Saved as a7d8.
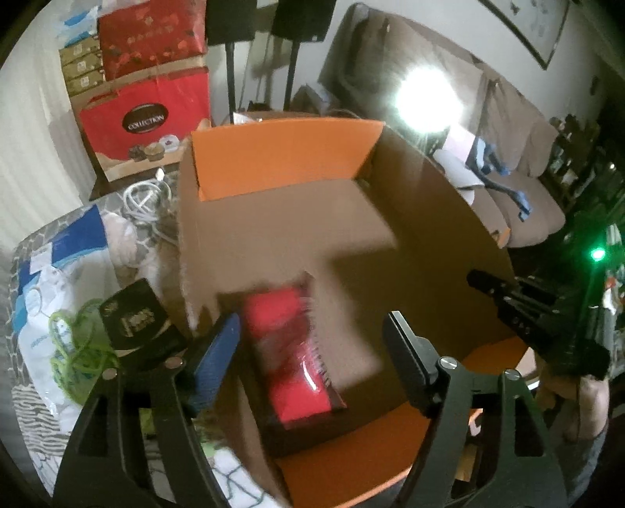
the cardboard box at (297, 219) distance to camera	11 inches
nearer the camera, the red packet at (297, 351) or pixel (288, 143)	The red packet at (297, 351)
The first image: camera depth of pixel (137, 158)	19 inches
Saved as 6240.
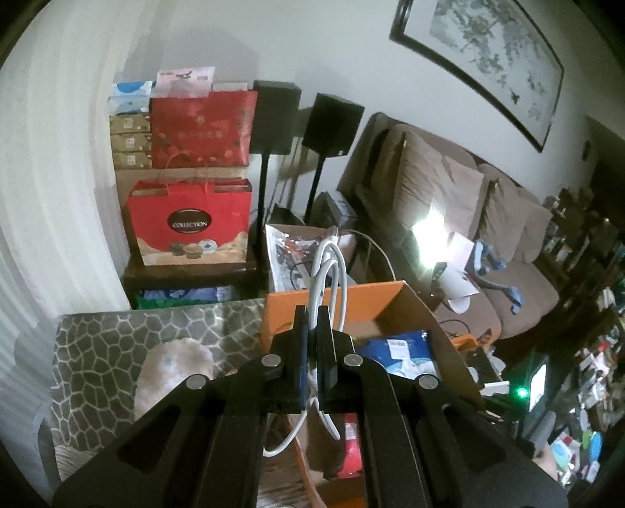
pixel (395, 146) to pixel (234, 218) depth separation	11 inches
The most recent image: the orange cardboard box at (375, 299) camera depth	15 inches
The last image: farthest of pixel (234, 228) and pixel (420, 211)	Pixel (420, 211)
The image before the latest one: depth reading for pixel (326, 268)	10 inches
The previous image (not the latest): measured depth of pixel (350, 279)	10 inches
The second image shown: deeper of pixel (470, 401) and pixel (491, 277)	Pixel (491, 277)
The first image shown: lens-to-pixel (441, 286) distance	10 inches
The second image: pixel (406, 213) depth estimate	35 inches
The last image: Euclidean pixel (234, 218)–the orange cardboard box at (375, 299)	16 inches
